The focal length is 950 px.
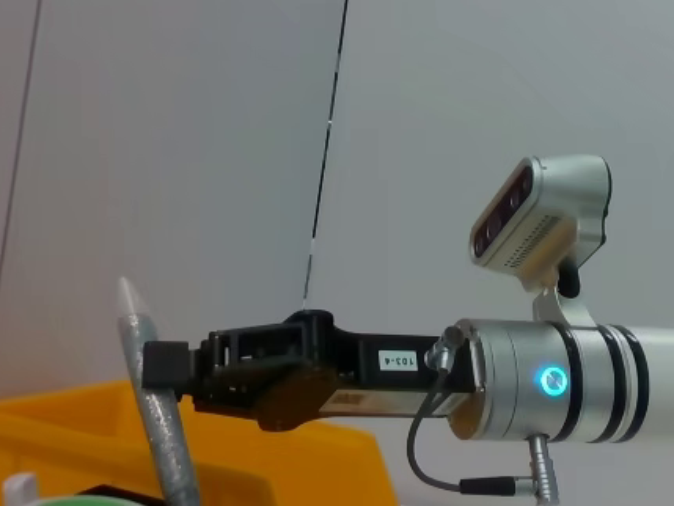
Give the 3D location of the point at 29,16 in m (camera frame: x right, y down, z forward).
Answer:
(-0.183, -0.141, 0.579)

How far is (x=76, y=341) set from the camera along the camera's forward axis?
66.5 centimetres

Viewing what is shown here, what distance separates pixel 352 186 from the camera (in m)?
0.950

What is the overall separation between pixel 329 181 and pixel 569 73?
0.259 meters

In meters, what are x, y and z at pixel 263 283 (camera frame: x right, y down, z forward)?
(-0.068, 0.028, 0.889)

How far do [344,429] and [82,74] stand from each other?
28.3 centimetres

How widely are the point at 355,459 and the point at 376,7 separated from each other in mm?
508

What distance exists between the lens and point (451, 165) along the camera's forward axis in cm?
90.9

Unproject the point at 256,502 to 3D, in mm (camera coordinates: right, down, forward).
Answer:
(-38, 119, 468)

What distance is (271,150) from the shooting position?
864mm

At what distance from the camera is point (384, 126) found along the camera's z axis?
3.074ft

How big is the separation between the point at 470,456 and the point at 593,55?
388 mm

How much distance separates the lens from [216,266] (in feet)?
2.658

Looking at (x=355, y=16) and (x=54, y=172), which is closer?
(x=54, y=172)

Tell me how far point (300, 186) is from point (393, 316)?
15.6cm

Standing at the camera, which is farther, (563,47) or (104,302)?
(563,47)

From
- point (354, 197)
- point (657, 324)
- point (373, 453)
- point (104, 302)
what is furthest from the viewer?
point (354, 197)

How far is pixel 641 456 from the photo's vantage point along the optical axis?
838 mm

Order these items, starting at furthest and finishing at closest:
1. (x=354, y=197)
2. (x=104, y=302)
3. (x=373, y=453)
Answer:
1. (x=354, y=197)
2. (x=104, y=302)
3. (x=373, y=453)

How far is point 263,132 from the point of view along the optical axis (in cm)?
84.7

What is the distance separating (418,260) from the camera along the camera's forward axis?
3.022ft

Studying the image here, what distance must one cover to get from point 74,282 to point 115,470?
180mm

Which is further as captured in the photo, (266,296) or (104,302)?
(266,296)
